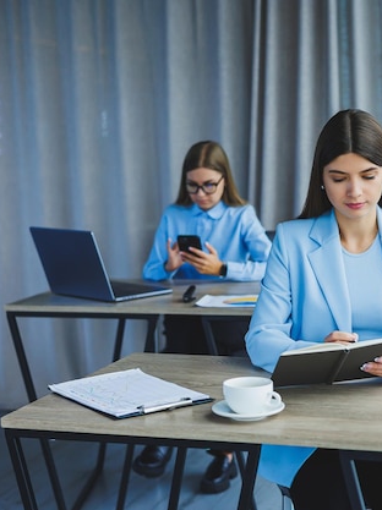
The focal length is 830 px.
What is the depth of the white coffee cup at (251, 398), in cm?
146.4
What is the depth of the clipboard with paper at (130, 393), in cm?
164.5
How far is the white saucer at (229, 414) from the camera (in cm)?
147.3
